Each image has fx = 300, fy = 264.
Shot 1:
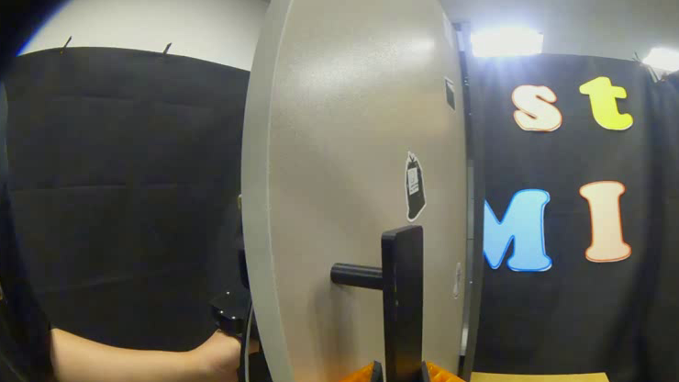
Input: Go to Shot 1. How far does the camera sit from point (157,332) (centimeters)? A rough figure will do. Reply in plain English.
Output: Seen from the camera, point (157,332) lies at a depth of 104 cm.
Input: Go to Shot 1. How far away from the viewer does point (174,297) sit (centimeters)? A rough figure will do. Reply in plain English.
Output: The estimated depth of point (174,297) from the camera is 109 cm.
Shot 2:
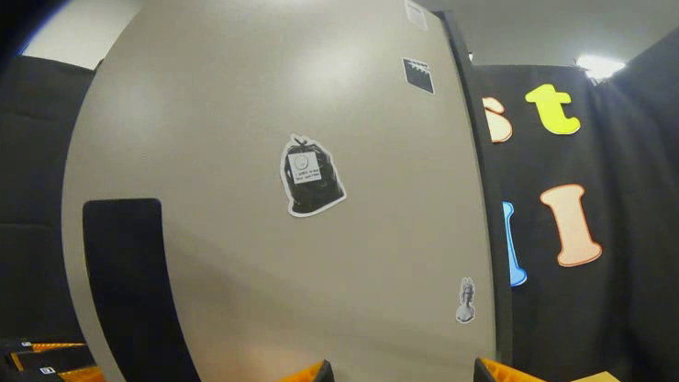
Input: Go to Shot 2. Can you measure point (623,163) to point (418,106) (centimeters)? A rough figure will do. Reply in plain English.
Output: The estimated distance from point (418,106) to point (623,163) is 99 cm.
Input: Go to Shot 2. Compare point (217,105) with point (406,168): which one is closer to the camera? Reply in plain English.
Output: Out of point (217,105) and point (406,168), closest to the camera is point (217,105).
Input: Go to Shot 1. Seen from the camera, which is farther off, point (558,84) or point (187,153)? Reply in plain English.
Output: Of point (558,84) and point (187,153), the one with the larger depth is point (187,153).
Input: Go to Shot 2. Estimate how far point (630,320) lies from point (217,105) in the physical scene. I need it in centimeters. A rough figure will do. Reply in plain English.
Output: The distance separating point (217,105) and point (630,320) is roughly 116 cm.
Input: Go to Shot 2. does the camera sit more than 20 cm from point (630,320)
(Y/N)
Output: Y.
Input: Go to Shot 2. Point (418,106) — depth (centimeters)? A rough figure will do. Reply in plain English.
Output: By my estimate, point (418,106) is 26 cm from the camera.
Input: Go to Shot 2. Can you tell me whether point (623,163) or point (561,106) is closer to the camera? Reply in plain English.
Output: Between point (623,163) and point (561,106), the lens is nearest to point (623,163).
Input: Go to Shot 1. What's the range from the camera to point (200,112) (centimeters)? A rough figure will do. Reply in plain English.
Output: The estimated depth of point (200,112) from the camera is 133 cm.
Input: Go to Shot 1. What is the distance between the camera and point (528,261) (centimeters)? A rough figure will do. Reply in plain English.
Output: In camera coordinates, point (528,261) has a depth of 78 cm.
